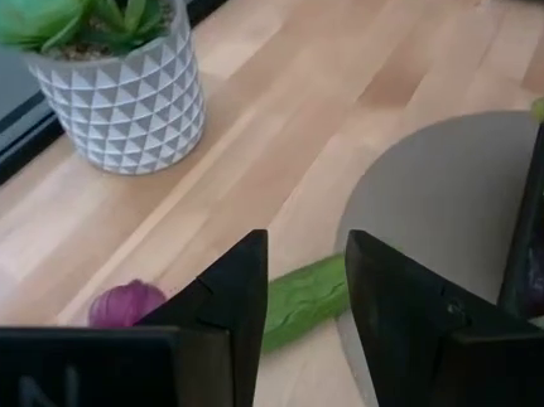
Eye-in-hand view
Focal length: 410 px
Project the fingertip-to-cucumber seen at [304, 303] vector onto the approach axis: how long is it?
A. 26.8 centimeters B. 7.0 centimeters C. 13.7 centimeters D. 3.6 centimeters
C
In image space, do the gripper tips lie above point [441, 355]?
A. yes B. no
A
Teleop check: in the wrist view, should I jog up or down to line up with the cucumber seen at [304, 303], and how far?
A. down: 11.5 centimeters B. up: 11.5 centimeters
A
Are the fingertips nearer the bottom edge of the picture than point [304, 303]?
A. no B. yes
A
